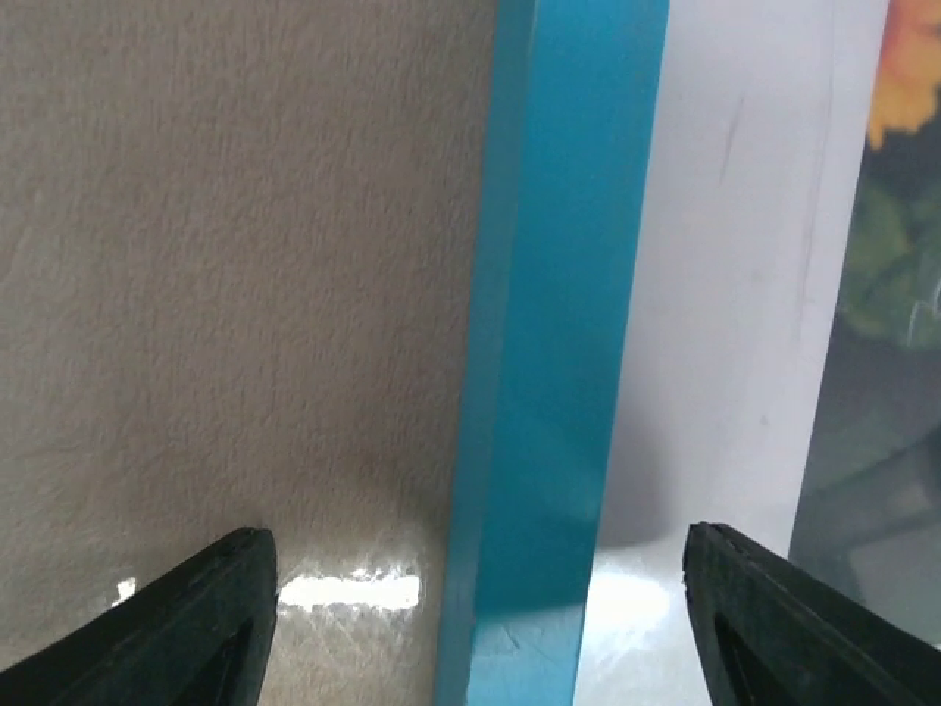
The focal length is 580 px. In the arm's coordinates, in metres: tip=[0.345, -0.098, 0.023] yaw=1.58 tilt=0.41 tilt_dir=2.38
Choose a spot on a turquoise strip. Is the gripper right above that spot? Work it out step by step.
Turquoise strip: pixel (566, 140)
Where the gripper would land: (480, 558)
Error right in the image: about 0.006 m
Error up in the image: about 0.062 m
Image right, in the arm's axes = (cos(yaw), sin(yaw)) = (cos(1.58), sin(1.58)) = (-0.009, 1.000)
Image up, in the arm's axes = (-sin(yaw), cos(yaw)) = (-1.000, -0.009)
Move = error right * image right + error up * image up = 0.006 * (-0.009, 1.000) + 0.062 * (-1.000, -0.009) = (-0.062, 0.005) m
New position = tip + move = (0.345, -0.098) + (-0.062, 0.005) = (0.283, -0.093) m
Length of the move = sqrt((-0.062)^2 + 0.005^2) = 0.062 m
Lined up (within 0.02 m)? 0.062 >= 0.02, so no
